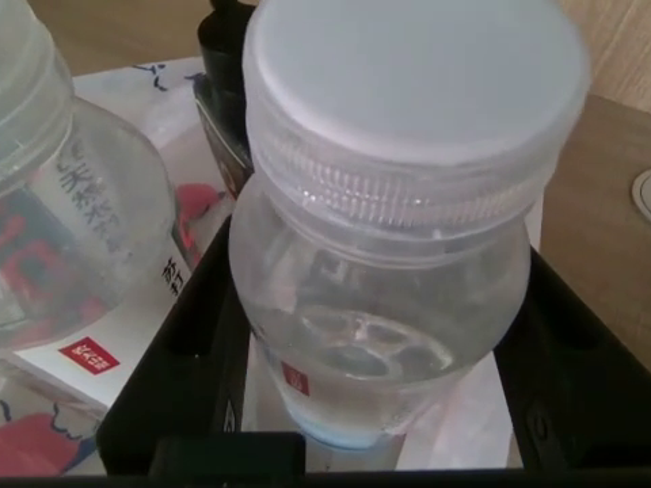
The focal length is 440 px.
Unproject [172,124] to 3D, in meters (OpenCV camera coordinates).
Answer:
(-0.078, -0.061, 0.224)

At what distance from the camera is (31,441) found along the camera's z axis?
0.201 m

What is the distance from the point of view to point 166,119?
0.729 ft

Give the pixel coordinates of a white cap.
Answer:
[406,161]

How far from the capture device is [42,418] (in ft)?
0.676

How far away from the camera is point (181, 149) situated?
9.37 inches

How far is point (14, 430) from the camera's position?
0.661 ft

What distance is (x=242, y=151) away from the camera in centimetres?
17.4

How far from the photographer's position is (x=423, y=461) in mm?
155

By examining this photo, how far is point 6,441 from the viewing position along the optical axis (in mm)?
199
